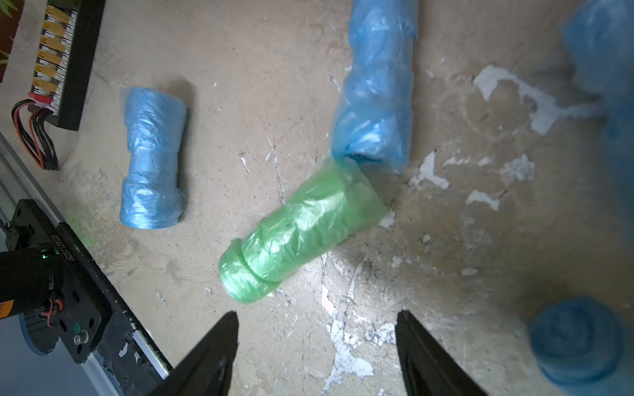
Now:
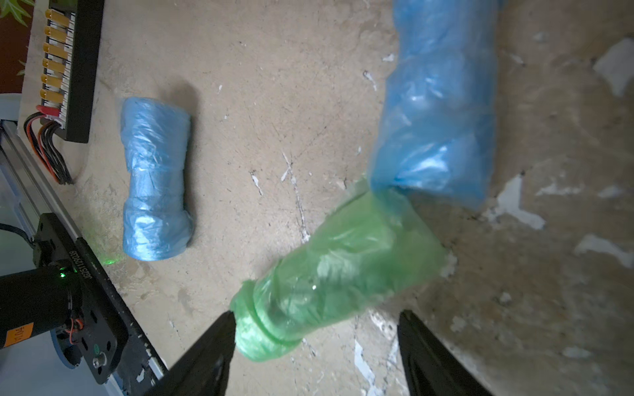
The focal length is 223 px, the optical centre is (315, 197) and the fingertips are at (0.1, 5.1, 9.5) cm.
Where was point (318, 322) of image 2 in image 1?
[293, 259]
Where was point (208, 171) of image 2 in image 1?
[201, 154]
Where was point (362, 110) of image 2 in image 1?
[329, 105]
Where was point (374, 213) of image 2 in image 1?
[333, 171]
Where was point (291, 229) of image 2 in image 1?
[273, 199]
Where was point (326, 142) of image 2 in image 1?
[302, 129]
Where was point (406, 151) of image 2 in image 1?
[352, 127]
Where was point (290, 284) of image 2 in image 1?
[272, 230]
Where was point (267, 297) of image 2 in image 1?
[253, 246]
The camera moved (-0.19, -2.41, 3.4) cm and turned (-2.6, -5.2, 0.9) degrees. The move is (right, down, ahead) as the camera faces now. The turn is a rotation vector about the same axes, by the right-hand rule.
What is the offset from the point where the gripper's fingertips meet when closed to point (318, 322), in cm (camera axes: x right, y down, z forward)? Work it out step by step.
Match in image 1: (293, 259)
Lens distortion: small
With the camera's turn undone = (293, 259) rotated by (2.6, 5.2, -0.9) degrees = (314, 248)
Shift in y = 248 - 322 = -74 px
Pixels from centre = 248 - 197 = 51 px
Depth = (focal length × move down - pixels from centre × move ahead) / shift = (223 × (-2.41) - 51 × 3.4) / (-74) = (-537.43 - 173.4) / (-74) = -710.83 / (-74) = 9.6 cm
Right of the camera ≈ 0.1 cm
Down from the camera ≈ 5.0 cm
Offset = (right, down, depth) - fingertips = (0.1, 5.0, 9.6) - (0.1, 5.1, 9.5) = (0.0, -0.1, 0.1) cm
Would the fingertips close on that exact spot? yes
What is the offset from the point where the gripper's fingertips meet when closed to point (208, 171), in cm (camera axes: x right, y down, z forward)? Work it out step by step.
Match in image 1: (201, 154)
Lens distortion: small, but non-square pixels can throw off triangulation
Depth ≈ 16.7 cm
Right of the camera ≈ -8.1 cm
Down from the camera ≈ -1.8 cm
Offset = (right, down, depth) - fingertips = (-8.1, -1.8, 16.7) - (0.1, 5.1, 9.5) = (-8.2, -6.9, 7.2) cm
Would the fingertips close on that exact spot? no
